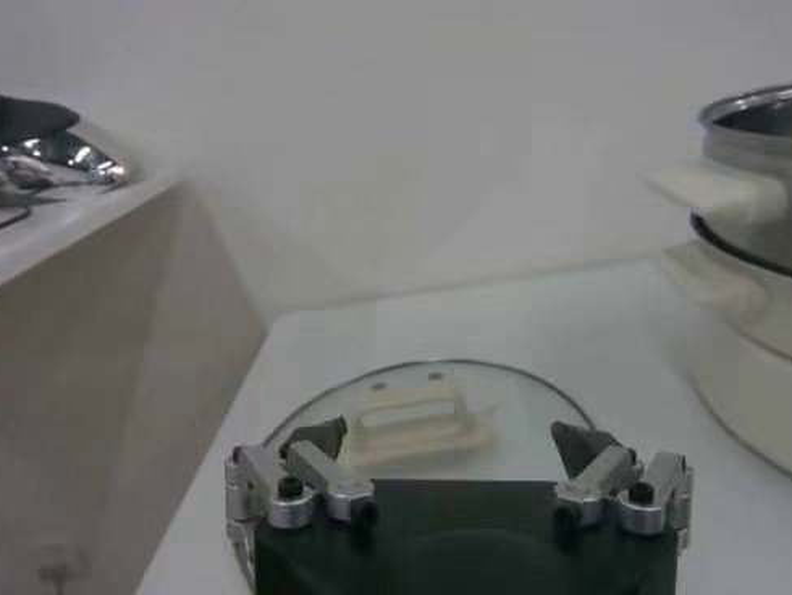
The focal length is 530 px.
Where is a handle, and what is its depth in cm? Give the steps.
Location: (728, 194)
Edge pixels: (655, 175), (784, 211)
Size in pixels = √((784 - 655)² + (211 - 175)²) = 134 px
True size ≈ 8.0 cm
Depth = focal length · true size / size in pixels = 530 · 8.0 / 134 = 31.6 cm
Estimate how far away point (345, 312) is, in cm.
67.9
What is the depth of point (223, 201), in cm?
65.5
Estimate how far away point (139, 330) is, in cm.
72.5
